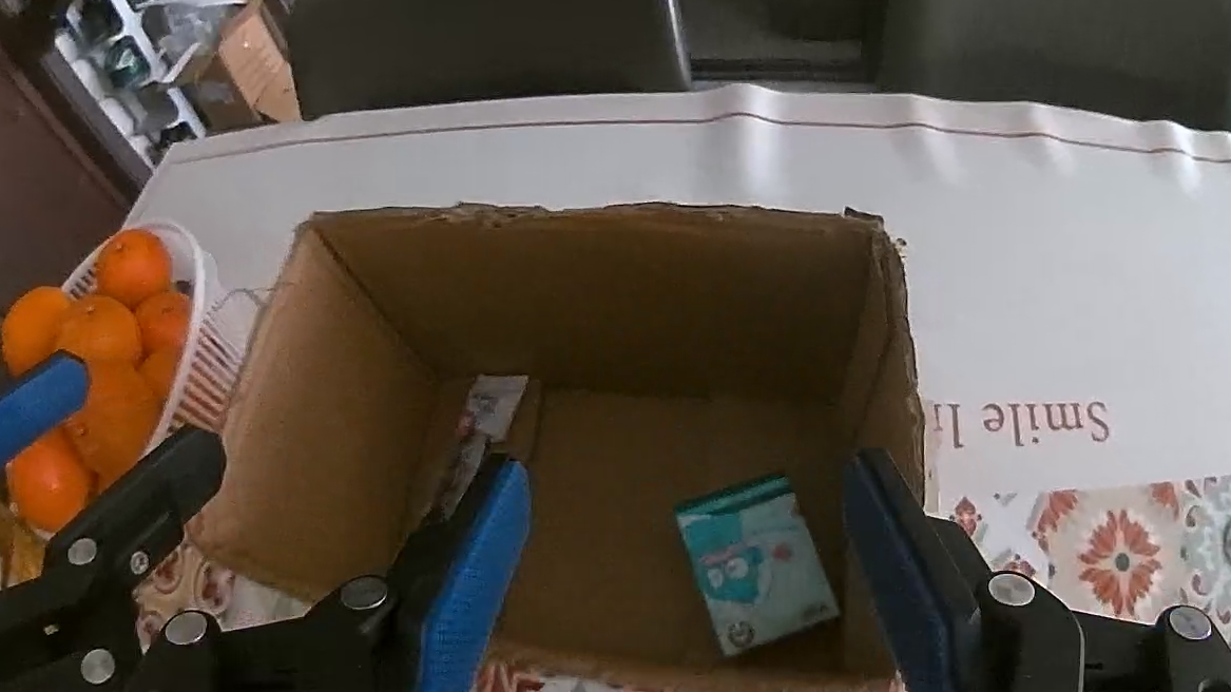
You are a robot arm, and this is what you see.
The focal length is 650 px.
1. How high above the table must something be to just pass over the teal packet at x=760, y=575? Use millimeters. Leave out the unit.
43
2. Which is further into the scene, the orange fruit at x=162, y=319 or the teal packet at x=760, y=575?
orange fruit
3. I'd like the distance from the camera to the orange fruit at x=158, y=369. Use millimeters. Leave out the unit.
307
